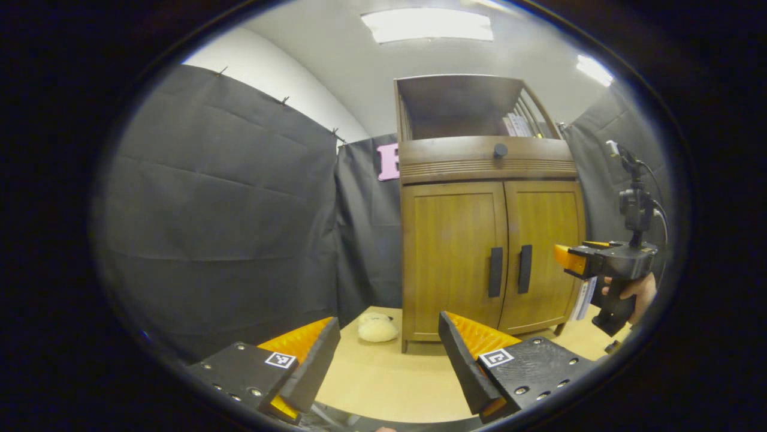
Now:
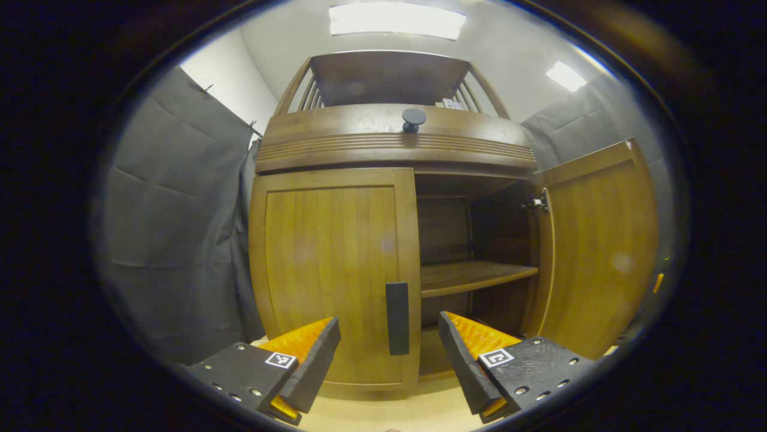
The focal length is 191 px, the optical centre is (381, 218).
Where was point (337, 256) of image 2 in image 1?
[459, 236]
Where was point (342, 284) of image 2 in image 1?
[461, 253]
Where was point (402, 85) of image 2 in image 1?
[479, 101]
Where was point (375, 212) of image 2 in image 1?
[481, 211]
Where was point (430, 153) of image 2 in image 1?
[512, 172]
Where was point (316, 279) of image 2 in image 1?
[445, 251]
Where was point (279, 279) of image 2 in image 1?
[421, 251]
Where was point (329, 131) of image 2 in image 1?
[446, 157]
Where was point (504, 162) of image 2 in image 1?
[557, 176]
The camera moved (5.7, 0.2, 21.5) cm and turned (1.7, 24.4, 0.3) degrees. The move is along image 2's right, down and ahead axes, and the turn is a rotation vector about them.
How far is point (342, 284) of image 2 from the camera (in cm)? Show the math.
Match in image 1: (461, 253)
Lens distortion: too large to triangulate
Depth ≈ 26.5 cm
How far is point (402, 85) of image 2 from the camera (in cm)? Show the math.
Match in image 1: (479, 101)
Lens distortion: too large to triangulate
Depth ≈ 61.1 cm
